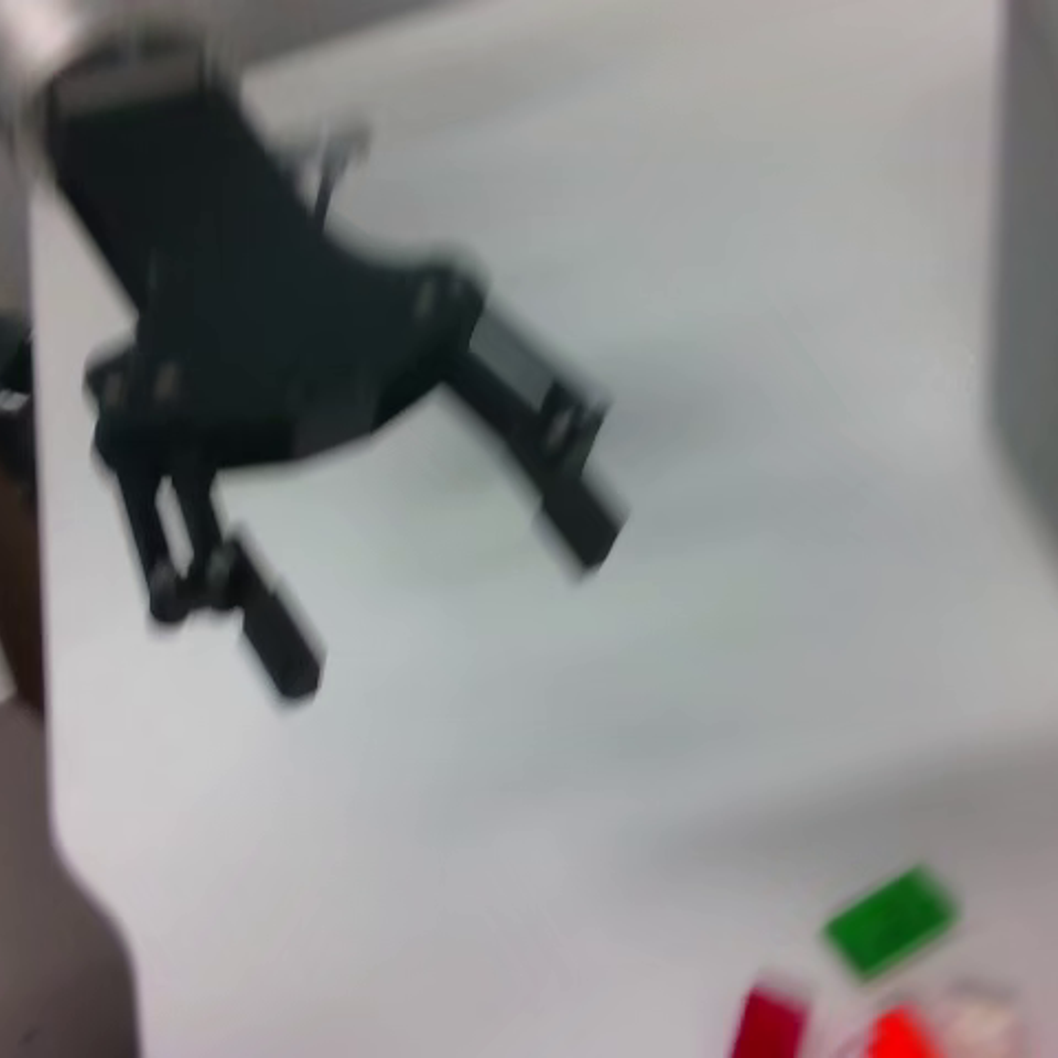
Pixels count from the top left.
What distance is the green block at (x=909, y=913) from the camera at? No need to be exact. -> 36cm
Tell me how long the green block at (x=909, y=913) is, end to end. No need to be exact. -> 3cm
